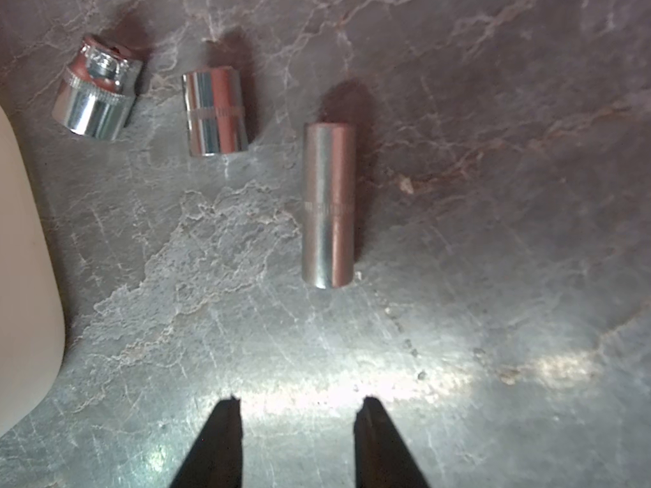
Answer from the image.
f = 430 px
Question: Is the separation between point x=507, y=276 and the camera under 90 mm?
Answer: Nope.

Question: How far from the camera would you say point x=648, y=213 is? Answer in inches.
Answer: About 5.0 in.

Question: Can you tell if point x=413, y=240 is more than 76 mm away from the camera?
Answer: Yep.

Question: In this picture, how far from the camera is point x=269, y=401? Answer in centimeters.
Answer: About 17.0 cm.

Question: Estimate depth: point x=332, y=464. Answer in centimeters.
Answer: About 16.9 cm.

